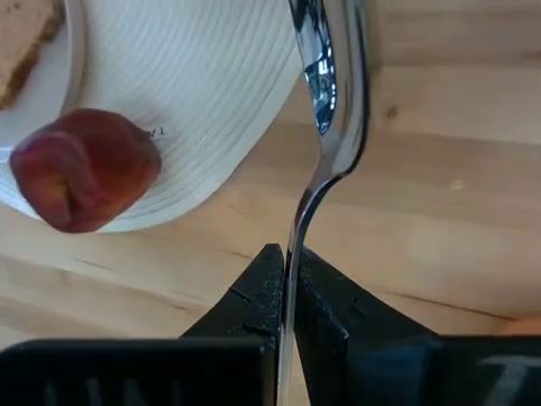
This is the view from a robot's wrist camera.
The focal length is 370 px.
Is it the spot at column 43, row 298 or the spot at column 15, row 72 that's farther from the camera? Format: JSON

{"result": "spot at column 43, row 298"}

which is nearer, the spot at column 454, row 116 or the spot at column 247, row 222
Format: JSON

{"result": "spot at column 454, row 116"}

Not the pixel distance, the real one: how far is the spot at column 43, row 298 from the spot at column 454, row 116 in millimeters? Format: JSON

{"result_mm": 350}

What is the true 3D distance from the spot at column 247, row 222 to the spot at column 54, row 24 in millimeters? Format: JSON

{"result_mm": 176}

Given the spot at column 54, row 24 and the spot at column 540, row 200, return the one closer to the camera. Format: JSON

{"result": "spot at column 540, row 200"}

